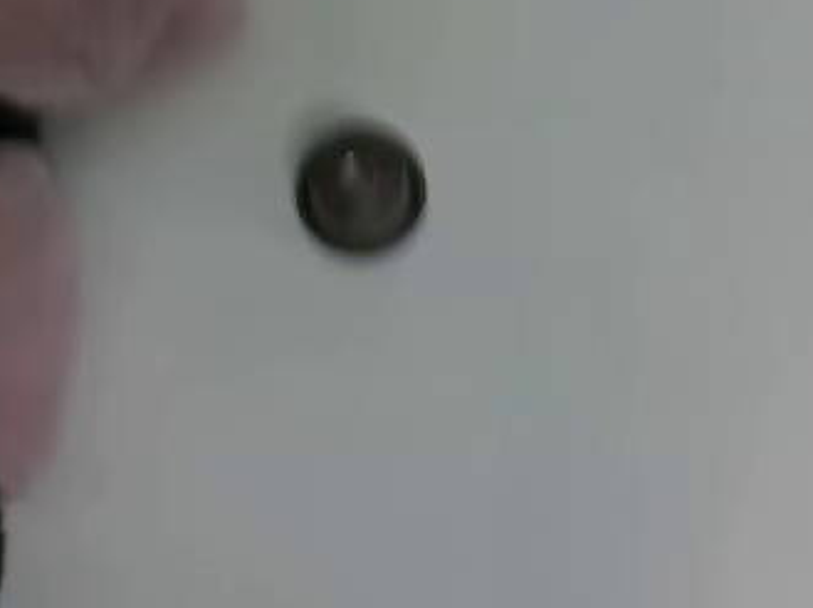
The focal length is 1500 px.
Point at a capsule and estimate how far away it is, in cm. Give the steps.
Location: (359, 191)
Endpoints: (360, 122), (360, 255)
Span in pixels = 255 - 122 = 133 px
Real span ≈ 3.6 cm
Distance from the camera = focal length · real span / span in pixels = 1500 · 3.6 / 133 = 40.6 cm
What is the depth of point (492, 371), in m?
0.397
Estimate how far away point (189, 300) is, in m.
0.398
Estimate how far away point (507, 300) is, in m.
0.401
